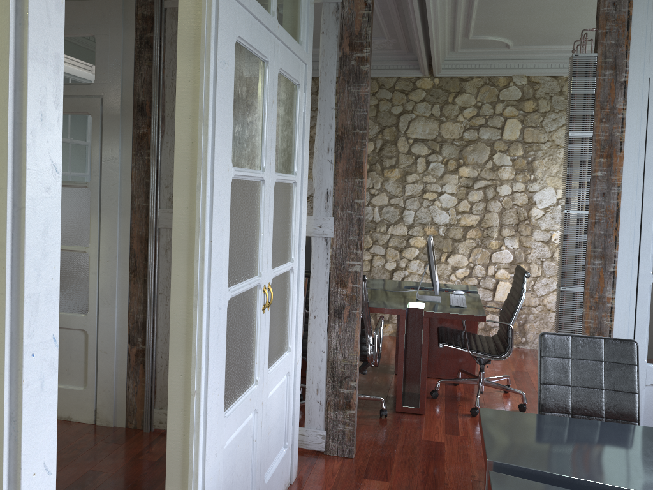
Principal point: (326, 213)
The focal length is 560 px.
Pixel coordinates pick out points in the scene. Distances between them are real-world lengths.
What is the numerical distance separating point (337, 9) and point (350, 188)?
1.02 m

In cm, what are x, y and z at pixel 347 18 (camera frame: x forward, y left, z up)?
(319, -12, 110)

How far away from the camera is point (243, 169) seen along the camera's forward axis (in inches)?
82.4

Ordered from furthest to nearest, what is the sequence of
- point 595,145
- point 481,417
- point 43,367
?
point 595,145
point 481,417
point 43,367

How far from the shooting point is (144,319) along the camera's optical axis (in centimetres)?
352

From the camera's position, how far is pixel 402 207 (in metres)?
6.03

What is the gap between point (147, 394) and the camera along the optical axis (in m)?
3.51

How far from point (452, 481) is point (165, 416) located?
1752 millimetres

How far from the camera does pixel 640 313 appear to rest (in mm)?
2851

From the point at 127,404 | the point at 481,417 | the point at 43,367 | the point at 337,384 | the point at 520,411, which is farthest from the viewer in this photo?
the point at 520,411

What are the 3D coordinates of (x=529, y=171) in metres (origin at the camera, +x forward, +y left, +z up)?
(5.75, -2.07, 0.43)

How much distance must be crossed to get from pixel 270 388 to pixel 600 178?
1928mm

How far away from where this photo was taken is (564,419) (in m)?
2.28

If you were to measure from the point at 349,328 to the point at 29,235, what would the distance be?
242 centimetres

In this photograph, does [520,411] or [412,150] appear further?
[412,150]

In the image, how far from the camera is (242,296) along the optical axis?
216cm

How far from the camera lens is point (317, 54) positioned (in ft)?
19.6

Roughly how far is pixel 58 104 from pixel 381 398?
329 cm

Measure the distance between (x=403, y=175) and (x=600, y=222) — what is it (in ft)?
10.6

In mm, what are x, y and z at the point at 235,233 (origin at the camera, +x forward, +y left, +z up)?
(2062, 332, -72)

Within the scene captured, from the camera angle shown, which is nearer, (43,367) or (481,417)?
(43,367)

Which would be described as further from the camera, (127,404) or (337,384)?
(127,404)

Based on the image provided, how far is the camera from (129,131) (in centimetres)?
350
